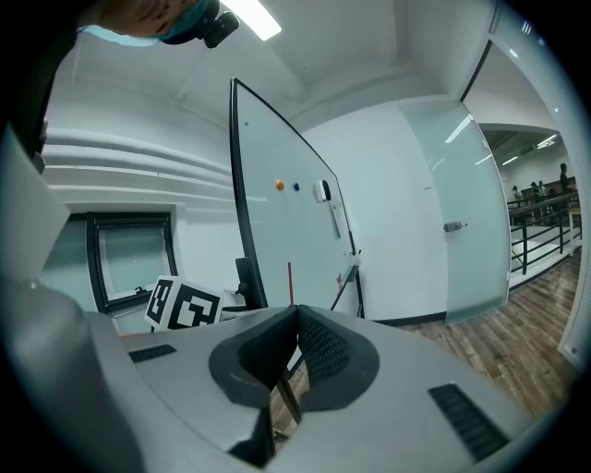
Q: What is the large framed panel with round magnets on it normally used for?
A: Writing and drawing with markers.
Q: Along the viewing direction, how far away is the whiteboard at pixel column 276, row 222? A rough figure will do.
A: 0.4 m
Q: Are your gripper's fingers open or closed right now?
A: Closed, or very nearly so.
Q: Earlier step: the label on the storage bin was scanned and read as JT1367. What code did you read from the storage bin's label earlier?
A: The storage bin's label read JT1367.
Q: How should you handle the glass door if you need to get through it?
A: Move it gently by its handle.
